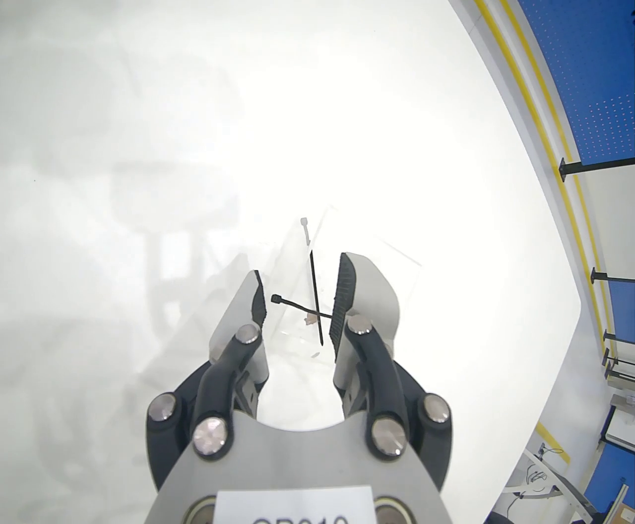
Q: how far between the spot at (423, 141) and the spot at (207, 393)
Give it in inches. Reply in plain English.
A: Just about 10.8 in.
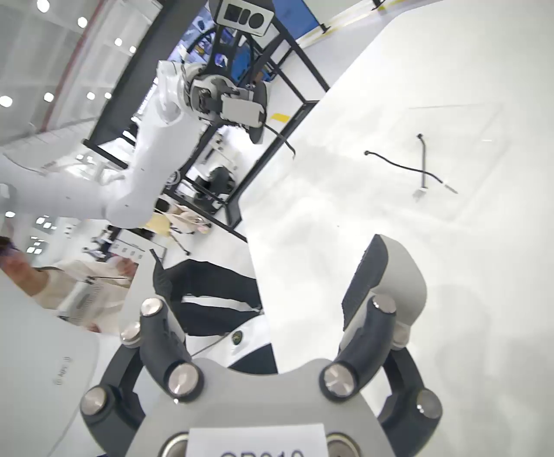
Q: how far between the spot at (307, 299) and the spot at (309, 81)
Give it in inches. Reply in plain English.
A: Just about 93.2 in.
